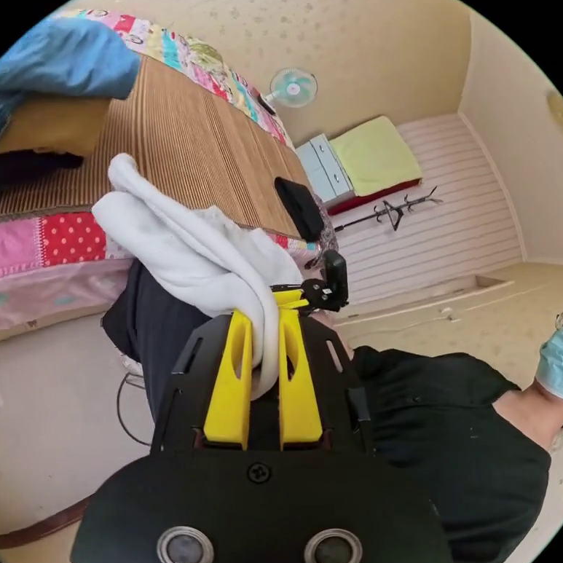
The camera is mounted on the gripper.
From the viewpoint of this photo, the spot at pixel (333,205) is 295.5 centimeters away.
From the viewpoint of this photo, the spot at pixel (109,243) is 32.1 centimeters away.
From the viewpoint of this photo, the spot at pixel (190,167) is 56.0 centimeters away.
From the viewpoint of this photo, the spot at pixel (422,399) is 26.9 centimeters away.
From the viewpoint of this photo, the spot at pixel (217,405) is 6.3 centimeters away.
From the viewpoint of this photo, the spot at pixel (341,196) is 274.4 centimeters away.
